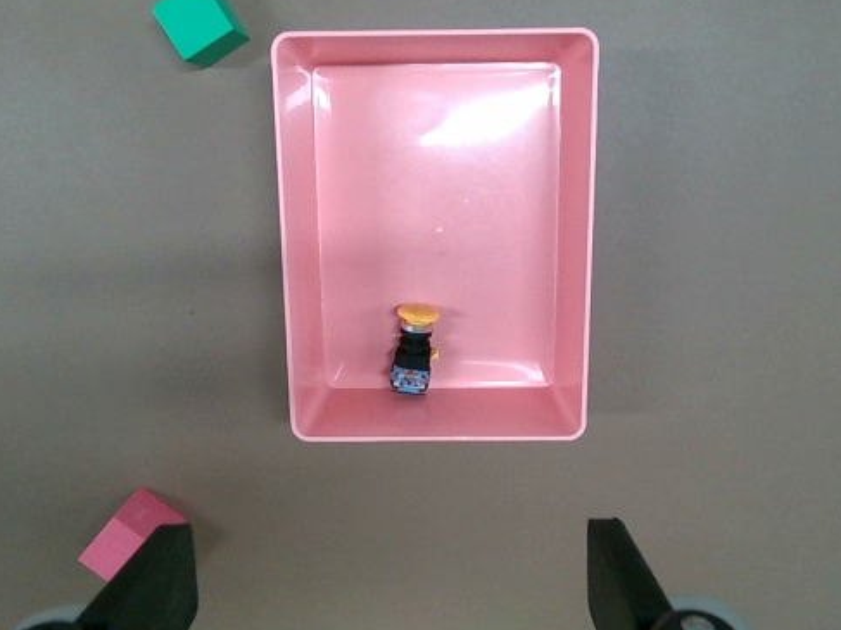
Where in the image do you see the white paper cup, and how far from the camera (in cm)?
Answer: no white paper cup visible
